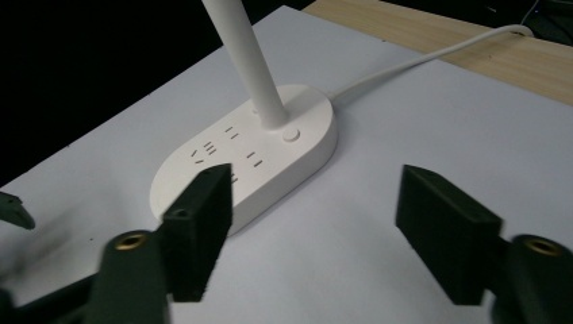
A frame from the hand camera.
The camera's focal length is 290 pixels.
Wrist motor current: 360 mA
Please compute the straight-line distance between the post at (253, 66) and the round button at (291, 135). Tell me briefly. Estimated: 2.5 in.
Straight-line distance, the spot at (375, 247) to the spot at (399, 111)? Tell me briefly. I'd say 5.2 in.
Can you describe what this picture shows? A gripper's dark fingers are in front of a white oval base with power outlets, an upright post and a trailing cord, all on a white surface.
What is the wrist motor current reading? 360 mA
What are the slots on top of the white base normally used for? Plugging in electrical devices
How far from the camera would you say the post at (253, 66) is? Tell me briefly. The post at (253, 66) sits about 8.2 in away.
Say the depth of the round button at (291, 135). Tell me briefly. That's 9.6 in.
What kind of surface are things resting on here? A white tabletop or sheet
